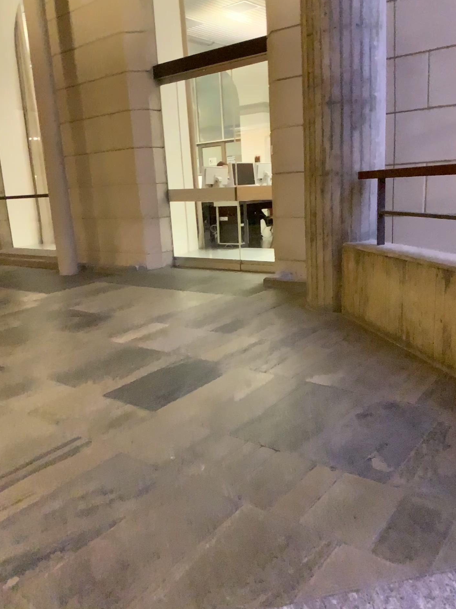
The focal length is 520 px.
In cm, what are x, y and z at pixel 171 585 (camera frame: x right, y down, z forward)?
(-13, 66, 123)

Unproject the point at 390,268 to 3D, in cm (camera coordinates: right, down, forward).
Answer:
(90, -20, 286)

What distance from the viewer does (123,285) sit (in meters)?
4.91

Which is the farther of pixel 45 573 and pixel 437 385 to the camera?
pixel 437 385

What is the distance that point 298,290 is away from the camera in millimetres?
4356

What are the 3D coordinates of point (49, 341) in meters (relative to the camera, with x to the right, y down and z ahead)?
(-1.13, 0.24, 3.28)

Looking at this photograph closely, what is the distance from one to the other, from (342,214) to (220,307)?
1127mm

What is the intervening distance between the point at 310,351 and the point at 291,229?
203 cm

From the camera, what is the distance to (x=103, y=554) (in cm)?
134

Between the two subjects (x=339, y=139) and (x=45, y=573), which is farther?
(x=339, y=139)

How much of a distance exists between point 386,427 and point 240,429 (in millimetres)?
543

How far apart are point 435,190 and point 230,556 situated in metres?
3.15

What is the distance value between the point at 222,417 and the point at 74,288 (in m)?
3.26

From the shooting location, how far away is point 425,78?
3.77 m

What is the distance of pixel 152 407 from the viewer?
2.23m

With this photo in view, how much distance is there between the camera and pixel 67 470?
5.74ft

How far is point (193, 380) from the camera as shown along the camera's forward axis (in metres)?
2.50

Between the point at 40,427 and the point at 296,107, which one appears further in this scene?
the point at 296,107

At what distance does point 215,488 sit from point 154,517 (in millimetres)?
217

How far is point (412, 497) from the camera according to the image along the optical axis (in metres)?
1.50

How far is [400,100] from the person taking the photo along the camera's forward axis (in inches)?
155

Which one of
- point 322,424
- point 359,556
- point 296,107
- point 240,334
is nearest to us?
point 359,556

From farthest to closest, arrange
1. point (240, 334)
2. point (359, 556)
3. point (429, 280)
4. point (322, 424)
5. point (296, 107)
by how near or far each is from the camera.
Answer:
point (296, 107) → point (240, 334) → point (429, 280) → point (322, 424) → point (359, 556)
